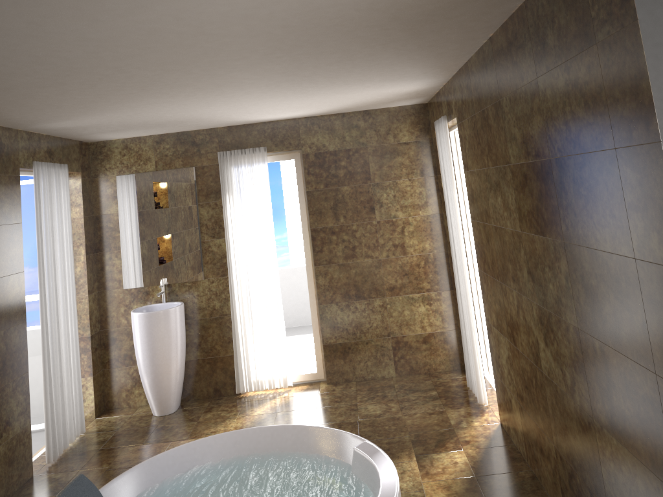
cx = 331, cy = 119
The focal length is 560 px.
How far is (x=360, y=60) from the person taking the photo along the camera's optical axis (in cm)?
332

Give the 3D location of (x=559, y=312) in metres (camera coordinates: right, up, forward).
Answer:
(1.03, -0.87, 2.53)

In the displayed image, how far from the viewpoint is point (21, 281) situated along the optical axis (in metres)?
4.12

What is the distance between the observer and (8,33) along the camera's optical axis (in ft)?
7.11

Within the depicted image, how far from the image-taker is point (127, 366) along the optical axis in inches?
205

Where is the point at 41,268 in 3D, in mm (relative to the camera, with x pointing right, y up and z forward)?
(-2232, -1149, 4310)

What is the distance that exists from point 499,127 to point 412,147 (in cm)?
229

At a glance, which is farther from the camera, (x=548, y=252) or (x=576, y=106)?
(x=548, y=252)

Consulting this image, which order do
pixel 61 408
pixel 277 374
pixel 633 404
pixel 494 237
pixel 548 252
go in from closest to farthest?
pixel 633 404 < pixel 548 252 < pixel 494 237 < pixel 61 408 < pixel 277 374

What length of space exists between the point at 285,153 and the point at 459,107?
2.07 metres

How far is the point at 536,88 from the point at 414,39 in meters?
0.73

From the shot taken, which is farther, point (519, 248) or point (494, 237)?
point (494, 237)

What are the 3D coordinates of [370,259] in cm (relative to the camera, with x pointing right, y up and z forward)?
(36, -132, 529)

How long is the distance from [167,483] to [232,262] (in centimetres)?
204

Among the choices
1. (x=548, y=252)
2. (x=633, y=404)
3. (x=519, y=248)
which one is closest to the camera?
(x=633, y=404)

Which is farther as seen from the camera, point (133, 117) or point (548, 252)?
point (133, 117)

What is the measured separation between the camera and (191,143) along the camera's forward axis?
5.46 meters

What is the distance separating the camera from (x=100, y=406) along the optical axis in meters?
5.10

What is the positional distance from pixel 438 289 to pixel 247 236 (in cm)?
187

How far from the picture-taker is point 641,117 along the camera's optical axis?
5.47 ft

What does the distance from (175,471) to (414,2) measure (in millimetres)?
3289

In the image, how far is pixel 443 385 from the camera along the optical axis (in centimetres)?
481

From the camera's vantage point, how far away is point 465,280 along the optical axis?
4.39m
